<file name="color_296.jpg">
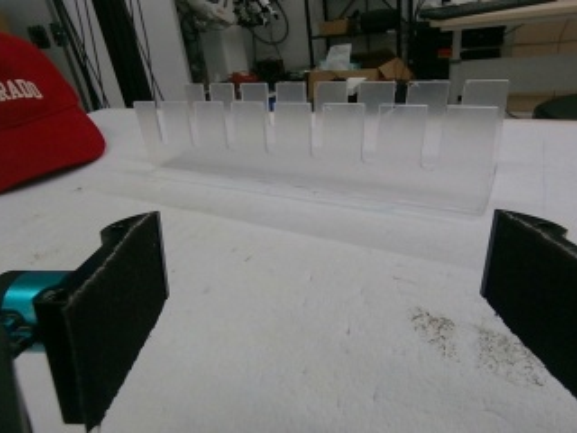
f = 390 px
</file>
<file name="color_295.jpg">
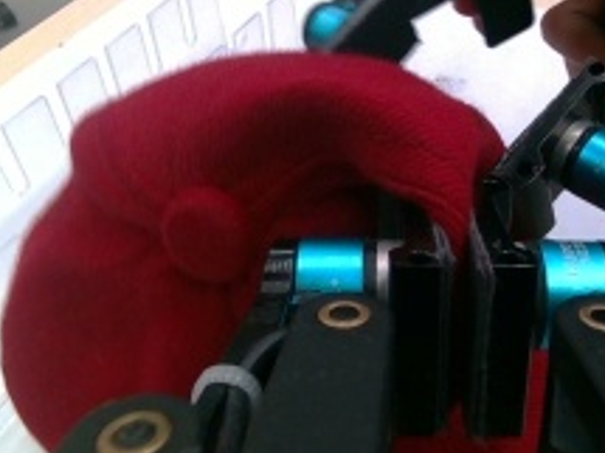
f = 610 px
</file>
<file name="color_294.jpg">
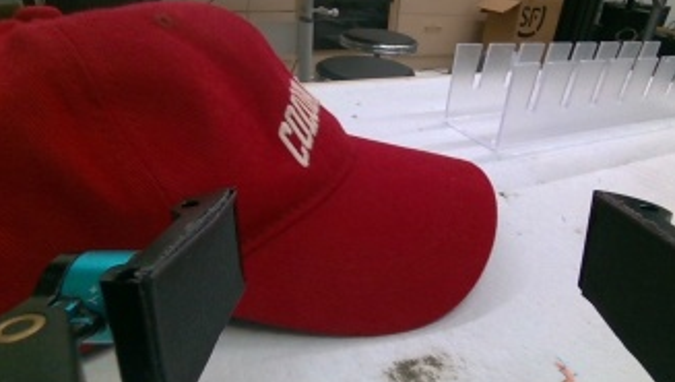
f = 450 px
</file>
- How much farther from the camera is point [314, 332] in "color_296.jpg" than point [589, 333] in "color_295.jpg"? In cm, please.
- 10.9 centimetres.
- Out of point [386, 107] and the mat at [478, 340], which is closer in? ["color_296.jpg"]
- The mat at [478, 340].
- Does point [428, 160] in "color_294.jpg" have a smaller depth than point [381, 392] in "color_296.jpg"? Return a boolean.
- False
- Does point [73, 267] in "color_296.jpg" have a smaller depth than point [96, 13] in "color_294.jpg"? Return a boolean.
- False
